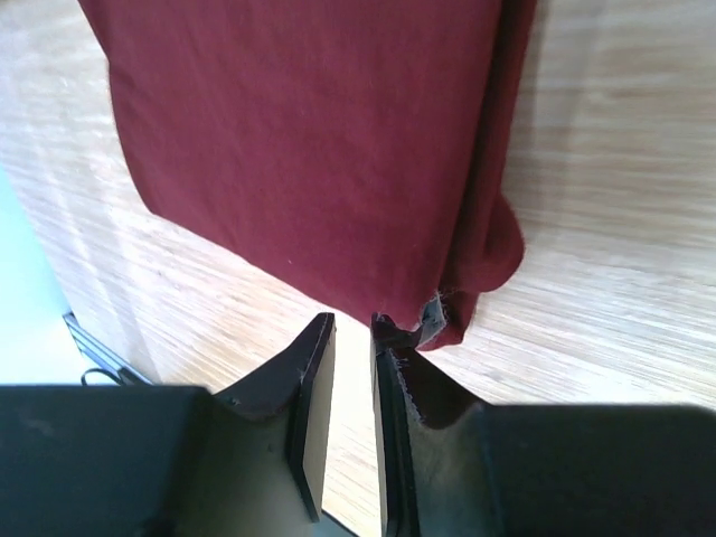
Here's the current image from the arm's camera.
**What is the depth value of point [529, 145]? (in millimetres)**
149 mm

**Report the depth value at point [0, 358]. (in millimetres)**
712 mm

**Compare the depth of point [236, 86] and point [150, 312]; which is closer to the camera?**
point [236, 86]

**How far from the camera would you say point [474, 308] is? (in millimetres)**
187 mm

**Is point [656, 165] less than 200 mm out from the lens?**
yes

